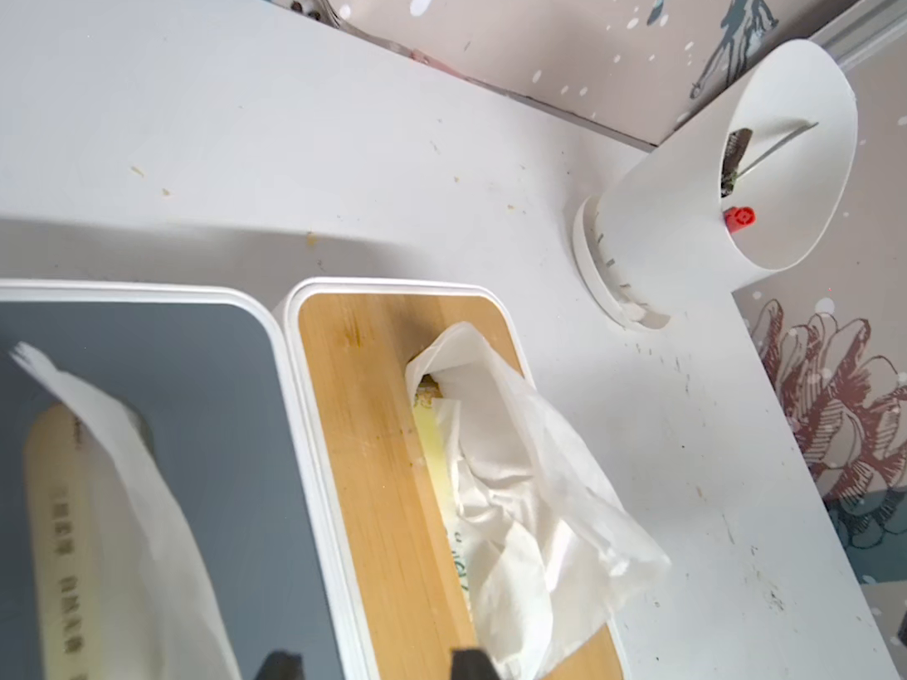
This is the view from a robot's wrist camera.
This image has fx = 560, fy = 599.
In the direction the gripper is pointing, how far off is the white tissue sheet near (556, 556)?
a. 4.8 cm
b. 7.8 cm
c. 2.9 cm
b.
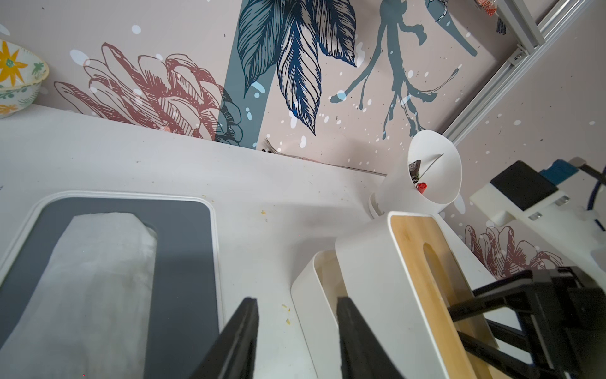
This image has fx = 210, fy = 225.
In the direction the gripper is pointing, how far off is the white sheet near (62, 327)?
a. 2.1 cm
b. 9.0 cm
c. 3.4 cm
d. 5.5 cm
c.
